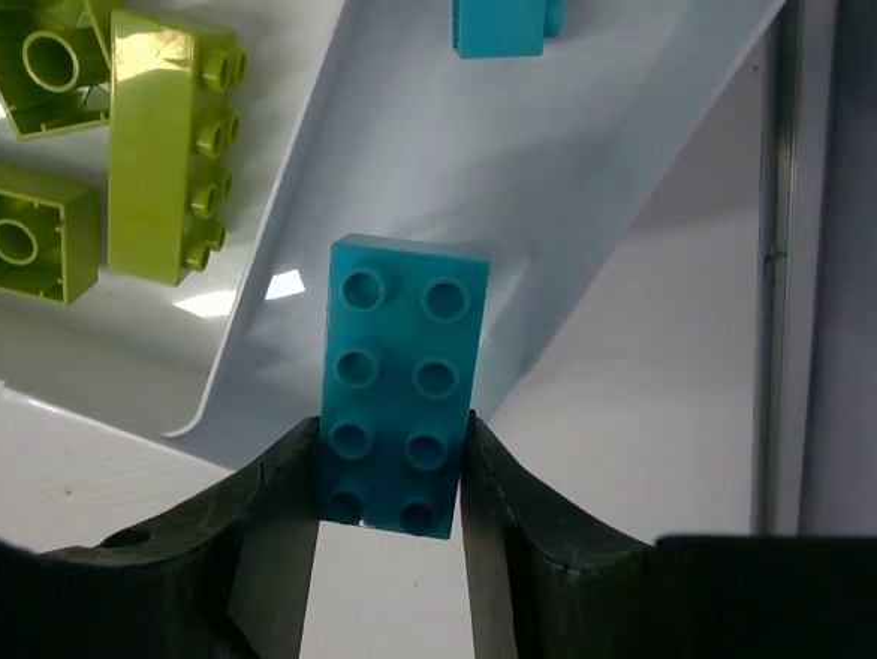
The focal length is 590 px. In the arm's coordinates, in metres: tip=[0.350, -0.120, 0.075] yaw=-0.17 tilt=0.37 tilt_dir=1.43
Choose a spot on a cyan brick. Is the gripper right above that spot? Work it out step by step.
Cyan brick: pixel (398, 375)
Spot straight below the gripper: (390, 429)
Offset right in the image ~ 0.003 m
Offset up in the image ~ 0.027 m
Image right, in the arm's axes = (cos(yaw), sin(yaw)) = (cos(-0.17), sin(-0.17)) = (0.986, -0.169)
Image up, in the arm's axes = (-sin(yaw), cos(yaw)) = (0.169, 0.986)
Move = offset right * image right + offset up * image up = 0.003 * (0.986, -0.169) + 0.027 * (0.169, 0.986) = (0.008, 0.026) m
Goal = tip + move = (0.350, -0.120) + (0.008, 0.026) = (0.358, -0.094) m
Length of the move = sqrt(0.008**2 + 0.026**2) = 0.027 m
Lined up (within 0.02 m)? 0.027 >= 0.02, so no
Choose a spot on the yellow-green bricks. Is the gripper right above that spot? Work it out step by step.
Yellow-green bricks: pixel (168, 143)
Spot straight below the gripper: (390, 429)
Offset right in the image ~ -0.053 m
Offset up in the image ~ 0.066 m
Image right, in the arm's axes = (cos(yaw), sin(yaw)) = (cos(-0.17), sin(-0.17)) = (0.986, -0.169)
Image up, in the arm's axes = (-sin(yaw), cos(yaw)) = (0.169, 0.986)
Move = offset right * image right + offset up * image up = -0.053 * (0.986, -0.169) + 0.066 * (0.169, 0.986) = (-0.041, 0.074) m
Goal = tip + move = (0.350, -0.120) + (-0.041, 0.074) = (0.309, -0.046) m
Length of the move = sqrt((-0.041)**2 + 0.074**2) = 0.085 m
Lined up (within 0.02 m)? 0.085 >= 0.02, so no
